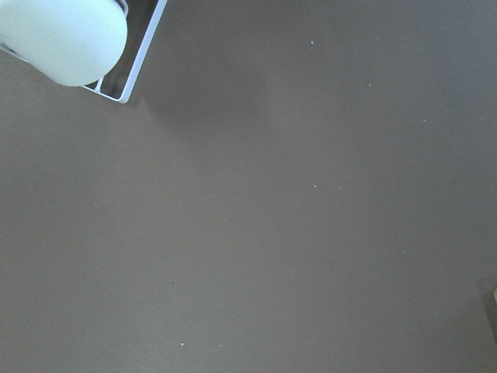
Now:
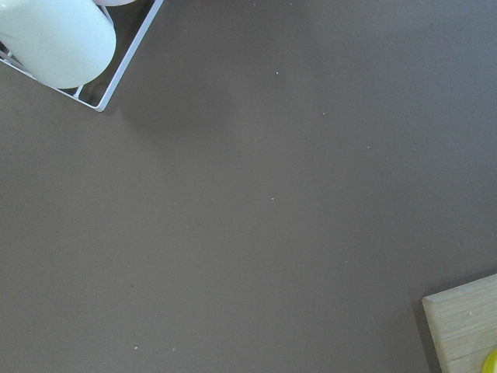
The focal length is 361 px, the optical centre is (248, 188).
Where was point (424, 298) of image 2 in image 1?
[495, 291]
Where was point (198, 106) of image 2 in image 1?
[226, 88]
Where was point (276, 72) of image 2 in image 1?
[312, 40]
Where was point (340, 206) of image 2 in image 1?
[393, 189]
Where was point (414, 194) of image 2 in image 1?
[482, 171]
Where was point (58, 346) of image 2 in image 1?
[106, 344]
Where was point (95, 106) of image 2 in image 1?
[118, 99]
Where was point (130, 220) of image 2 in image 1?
[164, 216]
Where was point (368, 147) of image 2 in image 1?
[425, 119]
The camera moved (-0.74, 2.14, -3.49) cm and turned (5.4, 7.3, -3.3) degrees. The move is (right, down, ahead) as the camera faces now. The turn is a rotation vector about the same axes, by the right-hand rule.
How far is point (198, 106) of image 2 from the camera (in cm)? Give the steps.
Match in image 1: (226, 88)
Lens distortion: small
With the camera's turn undone = (226, 88) rotated by (-5.4, -7.3, 3.3) degrees = (185, 120)
Parallax in y = 120 - 106 = 14 px
Pixels from centre = 120 - 188 = -68 px
Depth = (focal length * move down - pixels from centre * move ahead) / parallax = (361 * 2.14 - (-68) * (-3.49)) / 14 = (772.54 - 237.32) / 14 = 535.22 / 14 = 38.2 cm
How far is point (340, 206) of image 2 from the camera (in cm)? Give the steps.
Match in image 1: (393, 189)
Lens distortion: small
With the camera's turn undone = (393, 189) rotated by (-5.4, -7.3, 3.3) degrees = (341, 229)
Parallax in y = 229 - 206 = 23 px
Pixels from centre = 229 - 188 = 41 px
Depth = (focal length * move down - pixels from centre * move ahead) / parallax = (361 * 2.14 - 41 * (-3.49)) / 23 = (772.54 - (-143.09)) / 23 = 915.63 / 23 = 39.8 cm
